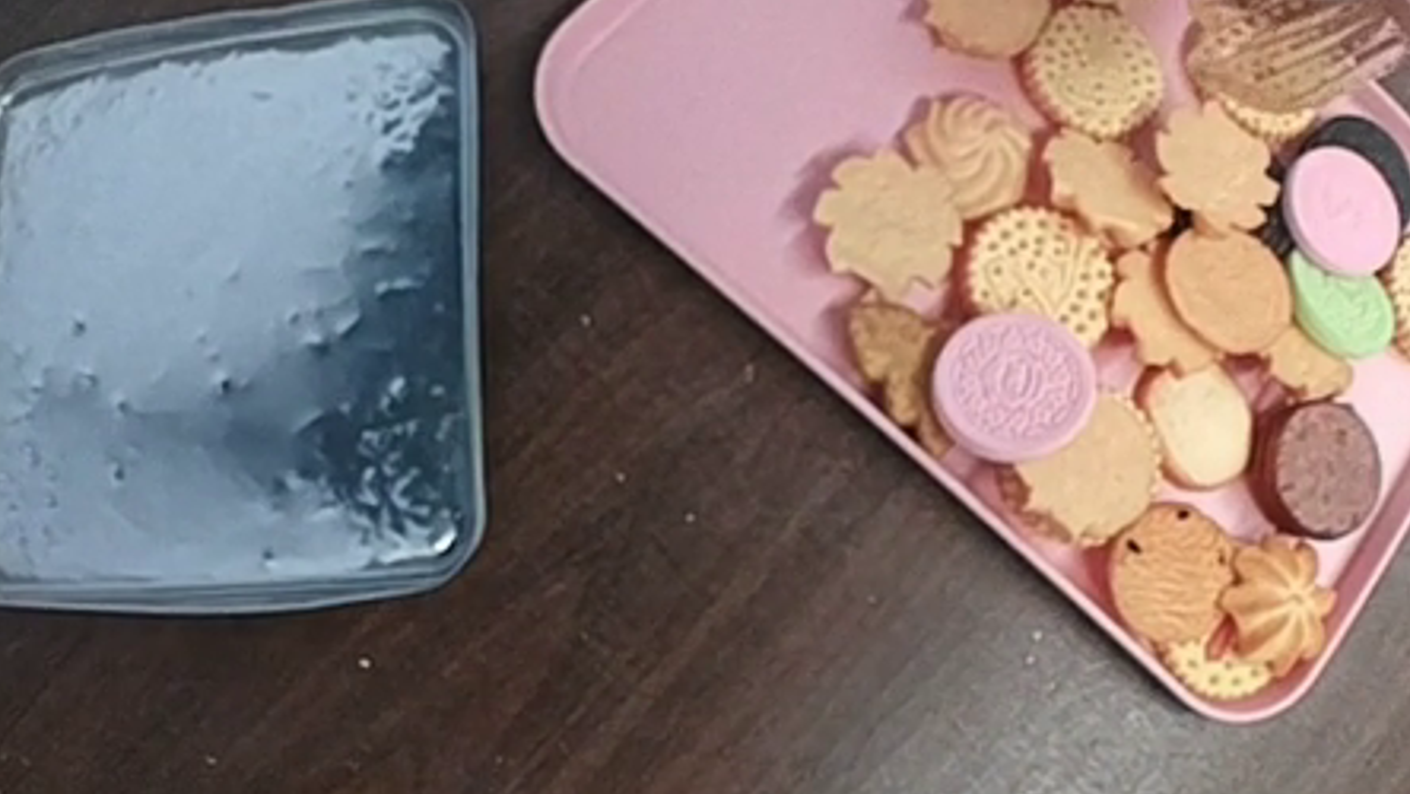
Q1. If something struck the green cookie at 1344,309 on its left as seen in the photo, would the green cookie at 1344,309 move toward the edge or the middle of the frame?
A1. the edge

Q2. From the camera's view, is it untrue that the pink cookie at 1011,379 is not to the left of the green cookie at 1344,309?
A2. yes

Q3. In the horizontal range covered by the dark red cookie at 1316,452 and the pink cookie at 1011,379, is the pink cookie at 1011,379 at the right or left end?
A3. left

